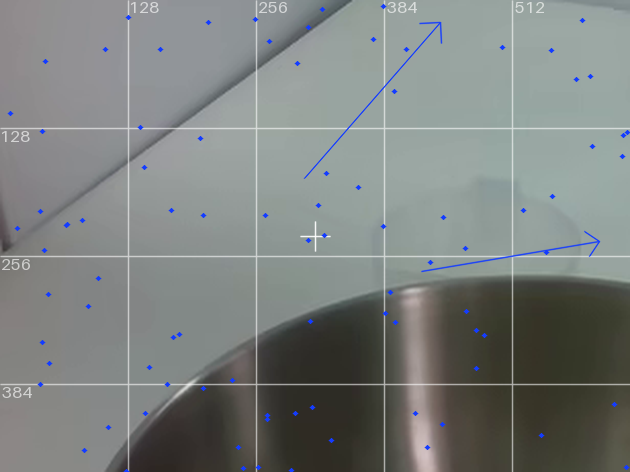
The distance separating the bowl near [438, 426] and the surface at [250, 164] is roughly 28.8 cm.
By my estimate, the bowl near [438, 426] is 37.4 cm from the camera.
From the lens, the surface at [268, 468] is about 34.0 cm away.
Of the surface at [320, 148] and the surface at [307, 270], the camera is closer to the surface at [307, 270].
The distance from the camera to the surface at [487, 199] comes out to 59.5 cm.
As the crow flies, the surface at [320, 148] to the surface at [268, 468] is 32.9 cm.
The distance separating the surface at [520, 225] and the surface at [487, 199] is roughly 2.9 cm.
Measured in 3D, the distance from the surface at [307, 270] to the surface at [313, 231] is 3.4 cm.
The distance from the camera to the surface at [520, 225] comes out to 57.2 cm.
